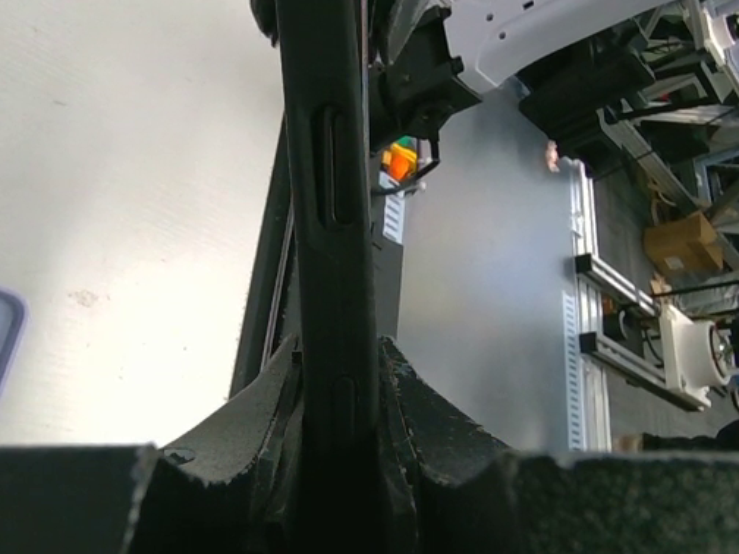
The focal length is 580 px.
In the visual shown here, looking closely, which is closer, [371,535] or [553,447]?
[371,535]

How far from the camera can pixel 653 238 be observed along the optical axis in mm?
3779

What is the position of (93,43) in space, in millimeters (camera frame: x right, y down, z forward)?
(-200, -169, 404)

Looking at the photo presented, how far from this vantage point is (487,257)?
0.739 m

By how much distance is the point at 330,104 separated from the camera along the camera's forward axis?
91mm

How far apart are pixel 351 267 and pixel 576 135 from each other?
88.8 centimetres

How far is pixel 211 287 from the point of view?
1.400ft

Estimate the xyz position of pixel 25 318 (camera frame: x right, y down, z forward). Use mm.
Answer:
(-199, 24, 322)

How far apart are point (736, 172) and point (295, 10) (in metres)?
4.637

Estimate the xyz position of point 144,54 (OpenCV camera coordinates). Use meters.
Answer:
(-0.173, -0.171, 0.433)

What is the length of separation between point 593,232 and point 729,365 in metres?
0.370

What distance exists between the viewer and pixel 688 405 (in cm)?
108.1

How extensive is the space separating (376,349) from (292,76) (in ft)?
0.152

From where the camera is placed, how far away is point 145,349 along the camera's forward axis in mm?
376

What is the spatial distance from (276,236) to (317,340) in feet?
1.315

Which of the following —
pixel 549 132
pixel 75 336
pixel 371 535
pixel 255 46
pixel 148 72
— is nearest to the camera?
pixel 371 535

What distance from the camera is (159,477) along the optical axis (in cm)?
3.8

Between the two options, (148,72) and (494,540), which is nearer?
(494,540)

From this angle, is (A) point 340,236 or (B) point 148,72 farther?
(B) point 148,72

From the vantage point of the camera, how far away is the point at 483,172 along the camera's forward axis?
0.786 m

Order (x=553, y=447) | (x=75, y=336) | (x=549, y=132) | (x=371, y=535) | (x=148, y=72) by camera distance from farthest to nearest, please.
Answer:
(x=549, y=132) > (x=553, y=447) > (x=148, y=72) > (x=75, y=336) > (x=371, y=535)

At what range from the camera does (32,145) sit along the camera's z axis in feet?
1.162

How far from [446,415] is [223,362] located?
1.147 feet
